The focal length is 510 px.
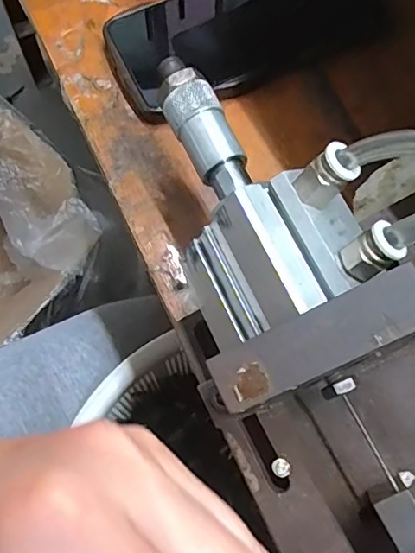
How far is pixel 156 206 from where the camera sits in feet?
0.947

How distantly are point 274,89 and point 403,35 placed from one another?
111mm

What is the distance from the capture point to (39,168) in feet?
2.041

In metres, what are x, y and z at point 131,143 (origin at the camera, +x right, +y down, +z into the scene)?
(-0.045, -0.078, 0.301)

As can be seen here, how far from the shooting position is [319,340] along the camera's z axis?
0.527 feet

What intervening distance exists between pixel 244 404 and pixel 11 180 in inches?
22.22

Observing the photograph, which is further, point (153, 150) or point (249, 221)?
point (153, 150)

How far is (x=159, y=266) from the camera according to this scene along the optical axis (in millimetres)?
274

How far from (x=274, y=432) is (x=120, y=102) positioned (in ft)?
0.692

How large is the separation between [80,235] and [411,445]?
0.453 meters

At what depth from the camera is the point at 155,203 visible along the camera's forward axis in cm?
29.0

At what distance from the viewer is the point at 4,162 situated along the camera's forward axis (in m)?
0.631

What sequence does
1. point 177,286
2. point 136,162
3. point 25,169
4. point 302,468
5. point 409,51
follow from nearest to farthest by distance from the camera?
point 302,468, point 177,286, point 136,162, point 409,51, point 25,169

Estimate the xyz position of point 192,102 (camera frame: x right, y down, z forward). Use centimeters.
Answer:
(-0.7, -7.4, 22.1)

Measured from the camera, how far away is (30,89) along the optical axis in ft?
3.903

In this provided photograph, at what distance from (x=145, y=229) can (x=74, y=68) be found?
0.118 m

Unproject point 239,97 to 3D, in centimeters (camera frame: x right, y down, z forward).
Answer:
(1.8, -10.7, 31.3)

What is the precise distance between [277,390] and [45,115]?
44.40 inches

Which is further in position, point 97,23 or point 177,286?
point 97,23

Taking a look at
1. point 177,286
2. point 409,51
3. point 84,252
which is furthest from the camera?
point 84,252

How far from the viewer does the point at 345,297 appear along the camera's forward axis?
16.2 centimetres

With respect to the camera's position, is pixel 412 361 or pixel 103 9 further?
pixel 103 9

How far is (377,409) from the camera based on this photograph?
0.217 metres
